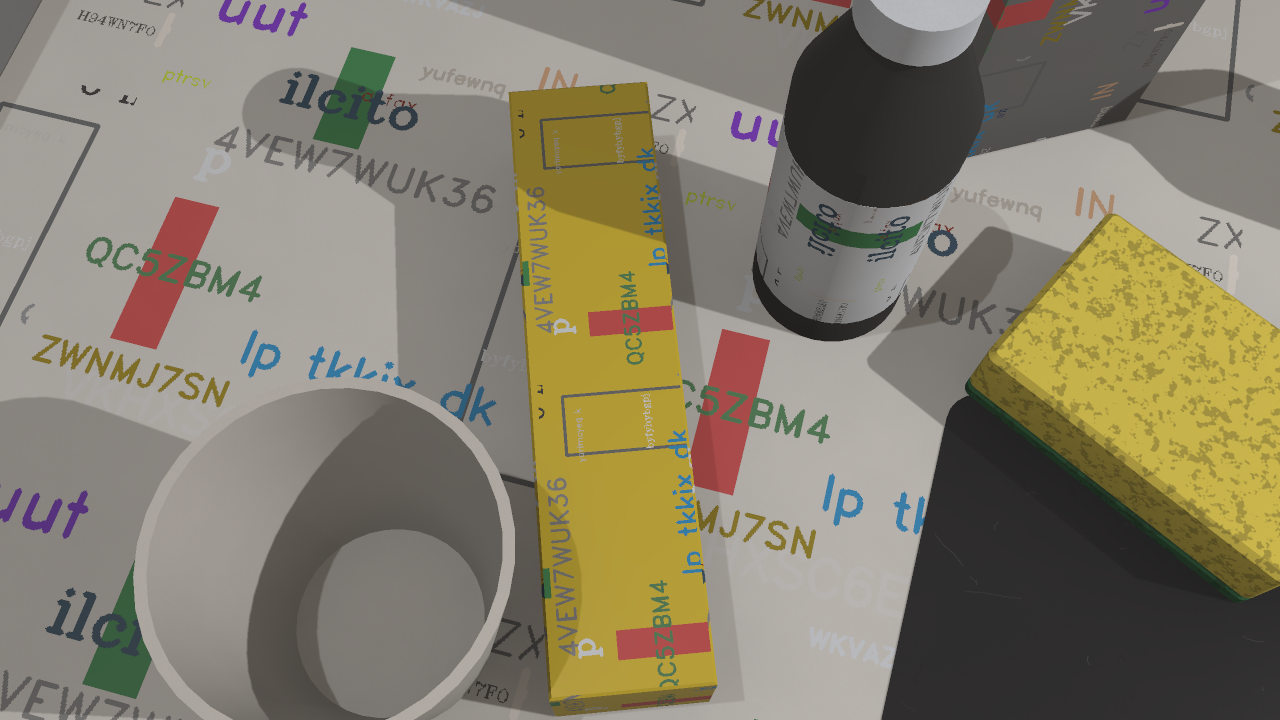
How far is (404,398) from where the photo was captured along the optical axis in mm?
305

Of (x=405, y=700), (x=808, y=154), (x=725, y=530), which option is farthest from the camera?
(x=725, y=530)

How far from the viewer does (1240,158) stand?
0.440 metres

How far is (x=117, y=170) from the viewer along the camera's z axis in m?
0.433

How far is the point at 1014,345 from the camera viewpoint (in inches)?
14.82

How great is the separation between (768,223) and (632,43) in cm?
11.6

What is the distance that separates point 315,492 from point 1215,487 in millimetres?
260

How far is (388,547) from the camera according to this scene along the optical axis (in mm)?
379

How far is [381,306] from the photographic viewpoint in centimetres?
41.4

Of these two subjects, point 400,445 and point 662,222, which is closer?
point 400,445

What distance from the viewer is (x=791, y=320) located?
40.5 cm

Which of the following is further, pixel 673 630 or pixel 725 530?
pixel 725 530

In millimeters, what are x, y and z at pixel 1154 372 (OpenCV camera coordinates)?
(156, 4, 373)

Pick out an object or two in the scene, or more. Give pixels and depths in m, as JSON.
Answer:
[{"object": "cup", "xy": [326, 558], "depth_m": 0.377}, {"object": "box", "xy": [607, 408], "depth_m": 0.360}]

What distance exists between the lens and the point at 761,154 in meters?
0.438

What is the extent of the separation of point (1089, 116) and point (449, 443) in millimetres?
263

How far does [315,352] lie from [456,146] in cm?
9.0

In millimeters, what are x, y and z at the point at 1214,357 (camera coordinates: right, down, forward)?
(175, -1, 376)
